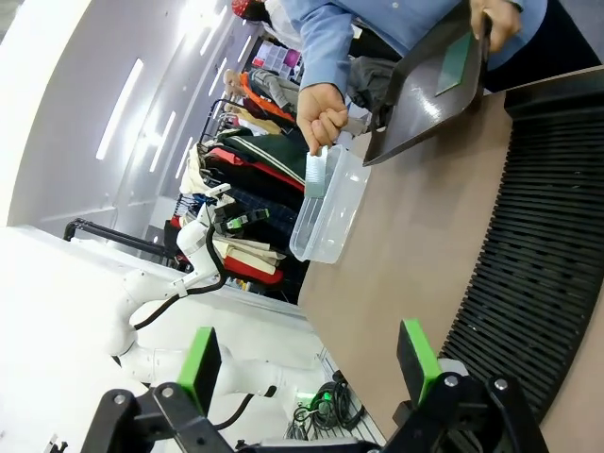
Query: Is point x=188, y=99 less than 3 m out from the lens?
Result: nope
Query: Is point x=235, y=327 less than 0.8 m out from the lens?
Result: nope
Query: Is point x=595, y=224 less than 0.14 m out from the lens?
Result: nope
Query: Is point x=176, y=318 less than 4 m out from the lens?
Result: yep
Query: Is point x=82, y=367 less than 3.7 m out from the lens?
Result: yep
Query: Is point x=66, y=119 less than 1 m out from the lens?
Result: nope
